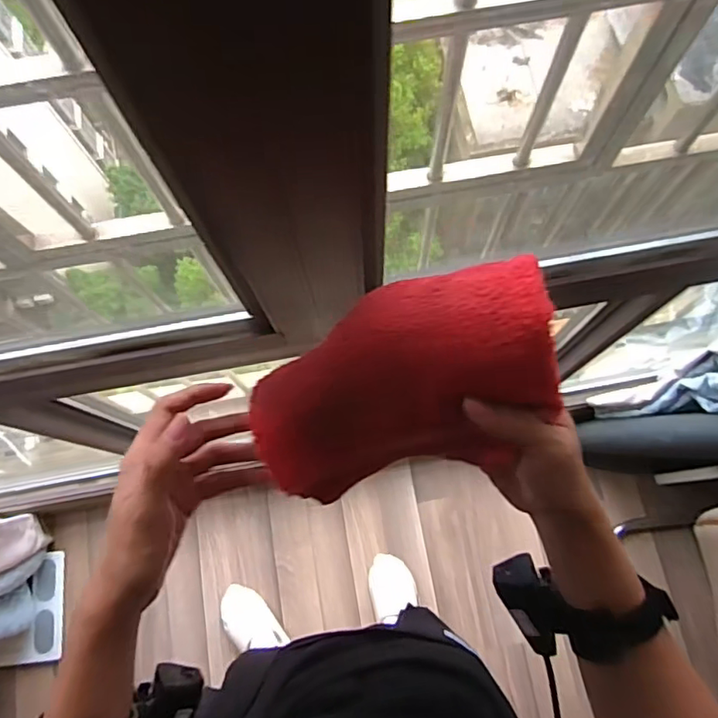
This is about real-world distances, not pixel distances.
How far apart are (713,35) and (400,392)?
25.13 inches

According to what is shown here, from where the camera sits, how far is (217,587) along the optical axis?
1.406 m

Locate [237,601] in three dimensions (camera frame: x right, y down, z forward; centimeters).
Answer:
(-30.0, 60.0, 138.3)

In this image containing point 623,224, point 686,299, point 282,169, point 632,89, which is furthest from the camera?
point 686,299

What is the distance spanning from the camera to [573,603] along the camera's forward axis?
0.364m

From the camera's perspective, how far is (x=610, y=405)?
131.5cm

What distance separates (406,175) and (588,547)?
0.534 metres

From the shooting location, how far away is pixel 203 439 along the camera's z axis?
0.391m

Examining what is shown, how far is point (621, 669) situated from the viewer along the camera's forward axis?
357 mm

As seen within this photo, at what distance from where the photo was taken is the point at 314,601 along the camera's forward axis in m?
1.406

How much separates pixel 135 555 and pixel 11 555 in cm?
109.9

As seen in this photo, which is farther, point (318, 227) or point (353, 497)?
point (353, 497)

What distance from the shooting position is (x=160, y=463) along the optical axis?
0.317 metres

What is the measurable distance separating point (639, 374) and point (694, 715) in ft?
3.324

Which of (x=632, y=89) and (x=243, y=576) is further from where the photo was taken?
(x=243, y=576)

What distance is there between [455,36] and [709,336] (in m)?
0.933

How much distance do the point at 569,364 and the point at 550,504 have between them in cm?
60.7

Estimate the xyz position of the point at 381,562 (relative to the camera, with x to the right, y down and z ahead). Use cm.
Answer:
(5.6, 51.1, 140.1)

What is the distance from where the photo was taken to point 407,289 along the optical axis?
332 mm

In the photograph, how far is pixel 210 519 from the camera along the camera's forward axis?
144.0cm

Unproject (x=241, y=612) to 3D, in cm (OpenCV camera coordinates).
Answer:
(-28.6, 61.7, 136.1)

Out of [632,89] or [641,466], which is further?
[641,466]

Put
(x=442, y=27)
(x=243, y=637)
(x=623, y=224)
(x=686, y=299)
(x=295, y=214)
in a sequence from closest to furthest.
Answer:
(x=295, y=214), (x=442, y=27), (x=623, y=224), (x=243, y=637), (x=686, y=299)
